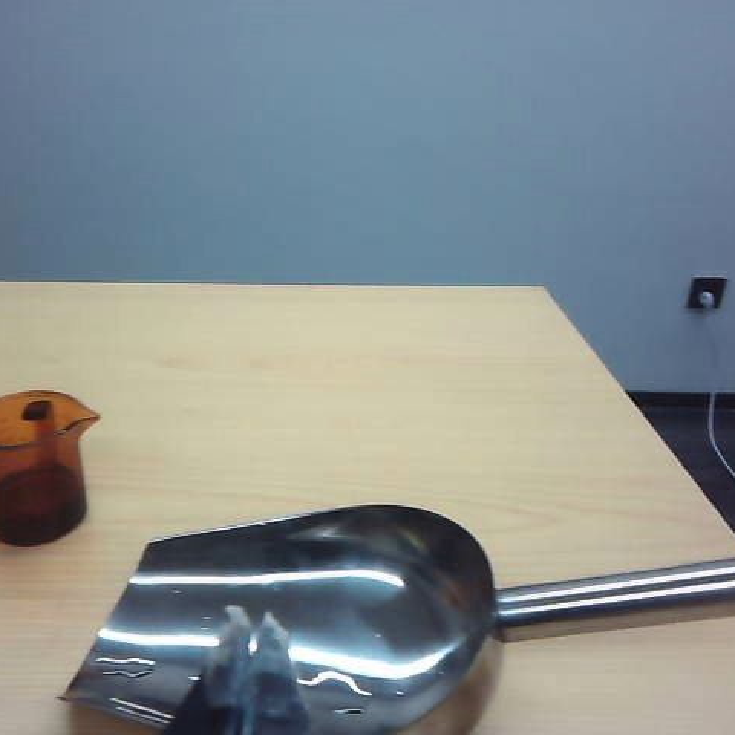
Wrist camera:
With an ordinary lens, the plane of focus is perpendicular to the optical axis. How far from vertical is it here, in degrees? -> 26°
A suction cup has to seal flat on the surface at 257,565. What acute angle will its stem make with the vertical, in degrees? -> 39°
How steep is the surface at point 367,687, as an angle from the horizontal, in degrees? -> 10°
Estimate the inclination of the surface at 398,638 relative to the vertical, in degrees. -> 51°
